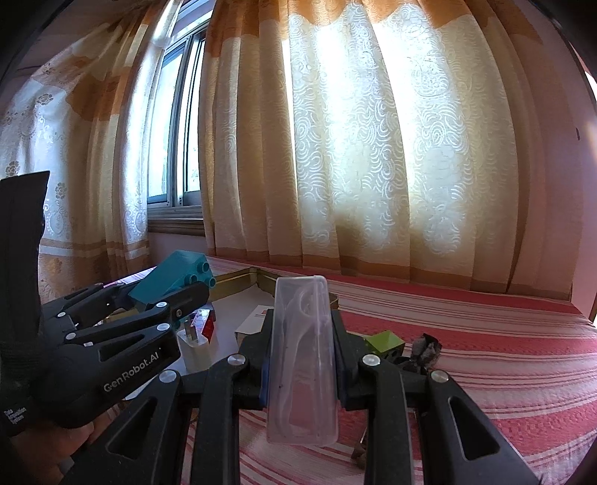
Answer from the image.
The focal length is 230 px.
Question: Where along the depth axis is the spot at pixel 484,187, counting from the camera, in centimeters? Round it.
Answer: Maybe 35 cm.

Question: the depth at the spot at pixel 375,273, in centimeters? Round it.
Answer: That's 50 cm.

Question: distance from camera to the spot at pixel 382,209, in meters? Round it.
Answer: 0.44 m from the camera.

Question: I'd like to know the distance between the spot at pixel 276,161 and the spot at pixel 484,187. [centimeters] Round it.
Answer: Approximately 47 cm.

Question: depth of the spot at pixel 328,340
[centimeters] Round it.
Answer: Around 9 cm.

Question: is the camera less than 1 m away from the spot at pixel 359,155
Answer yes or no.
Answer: Yes.

